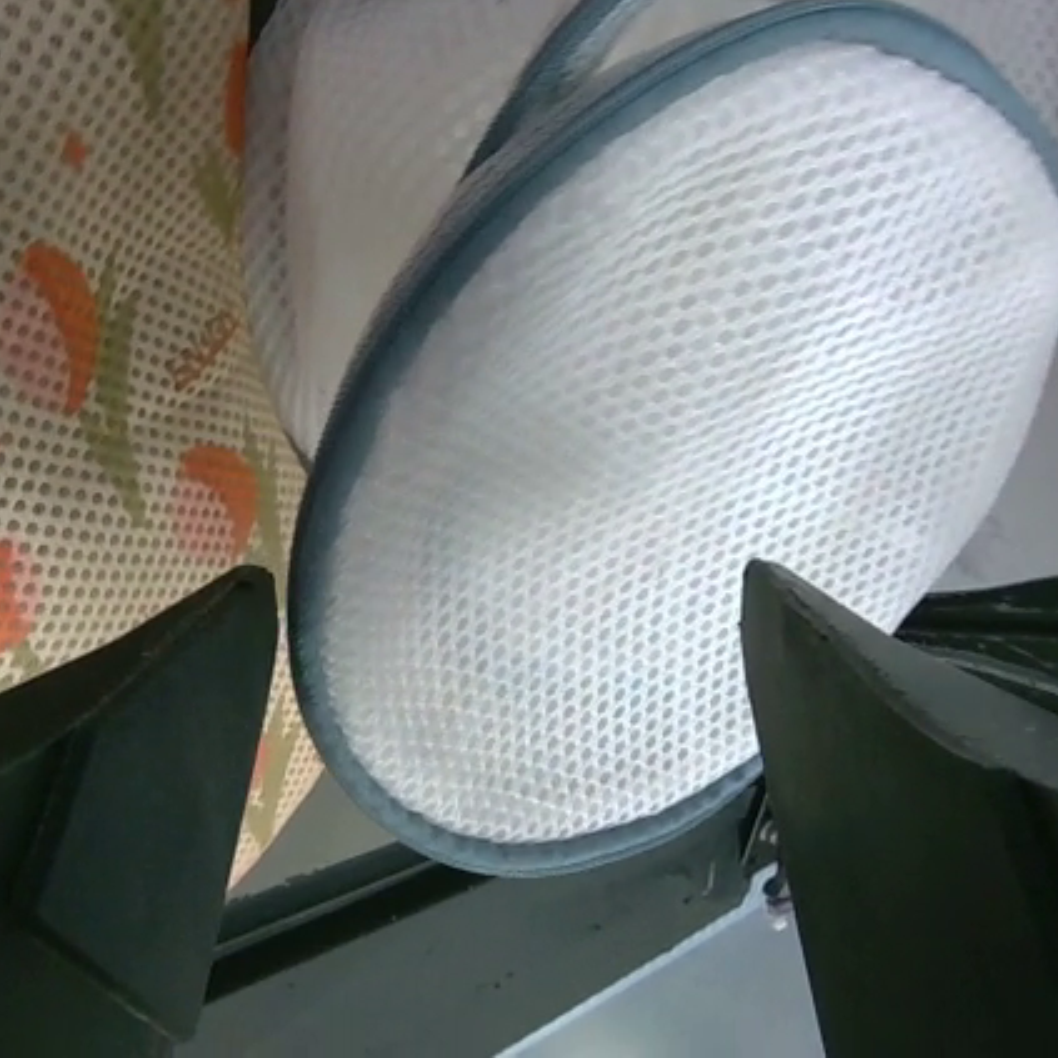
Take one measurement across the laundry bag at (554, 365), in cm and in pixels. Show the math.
Actual size ≈ 15.8 cm
Endpoints: (263, 365), (1049, 365)
Size in pixels = 1049 - 263 = 786 px
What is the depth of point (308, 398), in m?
0.201
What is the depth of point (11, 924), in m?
0.072
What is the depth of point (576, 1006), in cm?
49.6
